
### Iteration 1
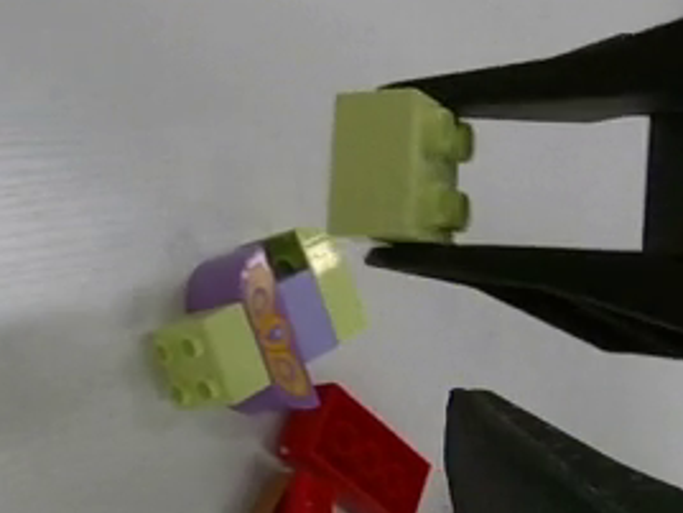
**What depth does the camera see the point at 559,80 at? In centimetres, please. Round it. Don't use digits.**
twenty-three centimetres


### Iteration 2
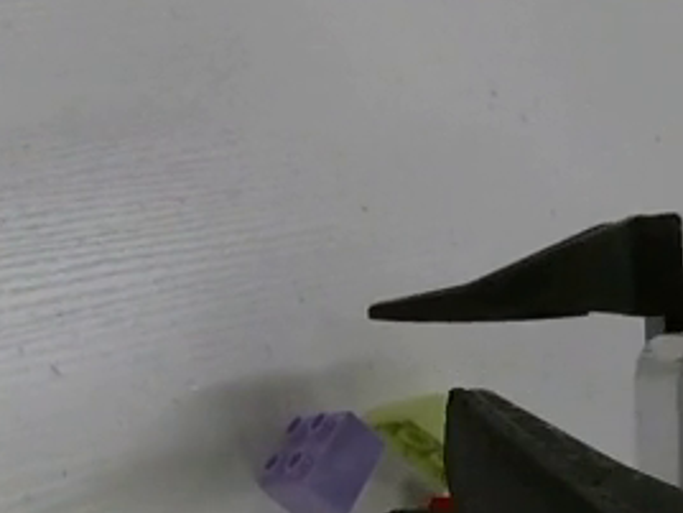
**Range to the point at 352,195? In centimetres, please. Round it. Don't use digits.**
forty-one centimetres

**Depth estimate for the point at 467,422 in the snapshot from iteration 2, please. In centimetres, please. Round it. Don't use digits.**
fourteen centimetres

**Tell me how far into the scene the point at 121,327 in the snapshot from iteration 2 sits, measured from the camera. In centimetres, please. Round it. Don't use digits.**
thirty-four centimetres

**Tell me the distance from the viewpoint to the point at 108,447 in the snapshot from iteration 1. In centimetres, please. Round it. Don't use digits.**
thirty-four centimetres

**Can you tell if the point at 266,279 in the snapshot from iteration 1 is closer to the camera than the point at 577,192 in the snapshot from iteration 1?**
yes

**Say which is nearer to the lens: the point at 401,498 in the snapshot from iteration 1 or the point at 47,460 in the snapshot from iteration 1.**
the point at 47,460 in the snapshot from iteration 1

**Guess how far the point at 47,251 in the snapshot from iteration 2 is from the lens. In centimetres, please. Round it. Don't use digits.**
thirty-three centimetres

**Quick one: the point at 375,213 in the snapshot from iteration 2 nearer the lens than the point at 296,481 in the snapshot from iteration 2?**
no

